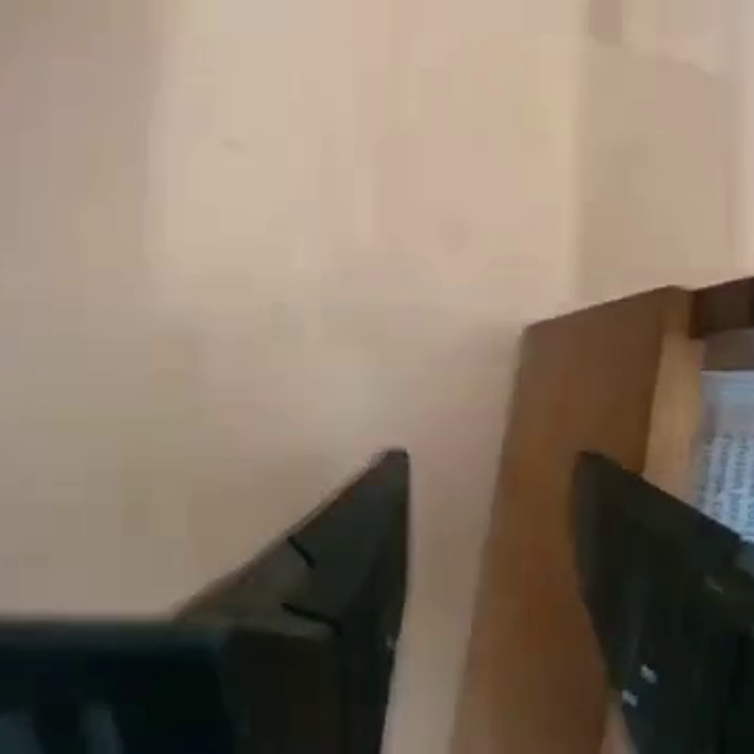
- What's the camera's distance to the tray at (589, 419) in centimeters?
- Approximately 11.7 cm
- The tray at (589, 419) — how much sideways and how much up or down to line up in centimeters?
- 1.9 cm right, 0.8 cm up
